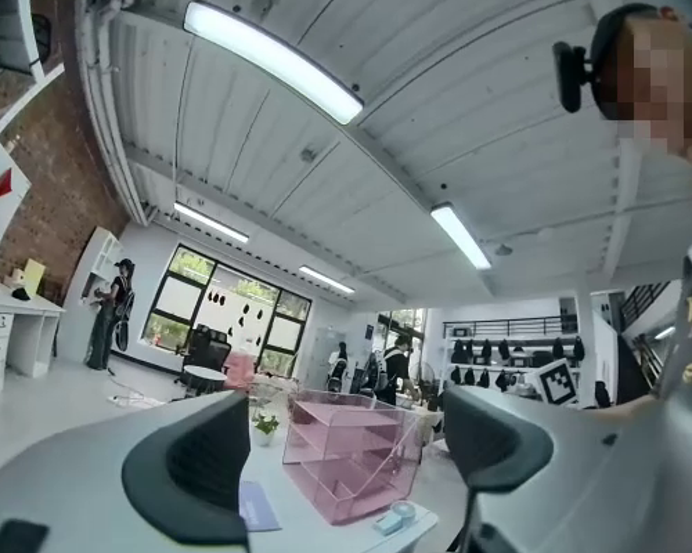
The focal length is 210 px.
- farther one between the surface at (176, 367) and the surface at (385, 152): surface at (176, 367)
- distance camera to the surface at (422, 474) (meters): 1.7
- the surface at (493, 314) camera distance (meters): 7.1
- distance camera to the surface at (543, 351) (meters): 2.0
